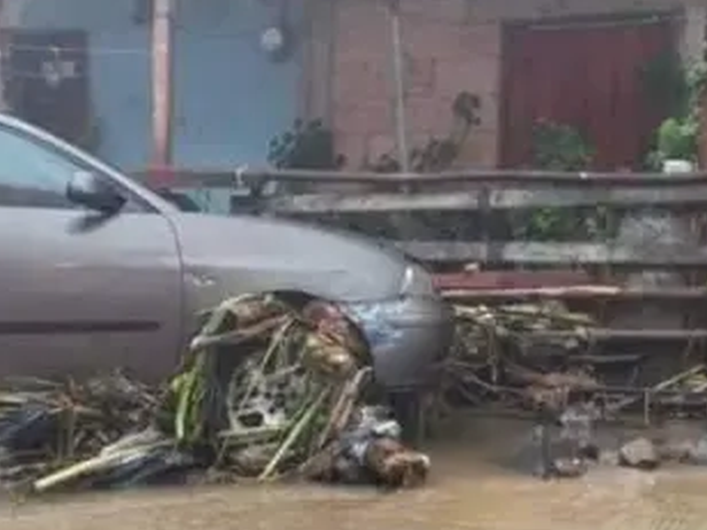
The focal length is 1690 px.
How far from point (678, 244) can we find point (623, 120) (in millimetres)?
2436

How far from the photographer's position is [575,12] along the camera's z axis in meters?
11.9

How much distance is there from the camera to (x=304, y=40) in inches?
510

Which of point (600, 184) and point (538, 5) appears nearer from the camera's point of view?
point (600, 184)

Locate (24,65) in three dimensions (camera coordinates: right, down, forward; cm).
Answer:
(-277, -168, 1411)

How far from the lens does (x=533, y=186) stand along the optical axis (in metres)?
9.93

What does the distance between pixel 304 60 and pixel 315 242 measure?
18.9 ft

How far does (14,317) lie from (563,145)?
5.52 meters

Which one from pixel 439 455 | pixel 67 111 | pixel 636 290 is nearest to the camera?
pixel 439 455

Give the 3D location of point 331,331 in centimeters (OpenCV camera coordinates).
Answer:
(-9, 28, 714)

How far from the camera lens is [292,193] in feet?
34.7

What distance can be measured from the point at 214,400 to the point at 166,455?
318mm

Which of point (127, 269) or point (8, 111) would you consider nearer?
point (127, 269)

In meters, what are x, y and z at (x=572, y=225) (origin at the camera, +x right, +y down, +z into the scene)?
(1.30, -0.23, 10.21)

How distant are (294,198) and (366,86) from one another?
2575 millimetres

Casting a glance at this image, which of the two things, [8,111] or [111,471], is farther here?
[8,111]

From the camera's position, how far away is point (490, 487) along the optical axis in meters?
7.00

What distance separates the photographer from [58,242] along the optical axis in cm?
712

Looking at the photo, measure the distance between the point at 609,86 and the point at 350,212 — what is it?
2.52m

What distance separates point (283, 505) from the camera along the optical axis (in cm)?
645

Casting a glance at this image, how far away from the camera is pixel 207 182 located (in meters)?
10.8

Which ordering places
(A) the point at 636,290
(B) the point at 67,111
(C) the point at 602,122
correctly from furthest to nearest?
(B) the point at 67,111 > (C) the point at 602,122 > (A) the point at 636,290

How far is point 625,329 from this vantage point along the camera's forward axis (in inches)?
377
